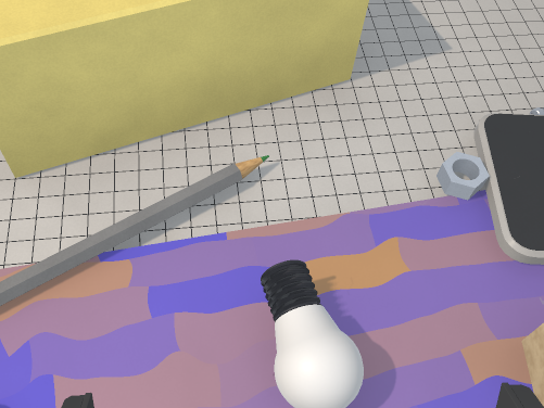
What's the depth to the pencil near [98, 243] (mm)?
199
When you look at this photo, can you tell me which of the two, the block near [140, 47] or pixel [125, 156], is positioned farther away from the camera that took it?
pixel [125, 156]
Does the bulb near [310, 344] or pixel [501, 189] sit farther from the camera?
pixel [501, 189]
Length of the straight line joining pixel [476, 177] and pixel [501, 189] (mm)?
11
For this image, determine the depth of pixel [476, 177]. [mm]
230
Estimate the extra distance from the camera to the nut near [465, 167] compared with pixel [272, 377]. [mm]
50
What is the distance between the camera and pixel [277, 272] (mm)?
183
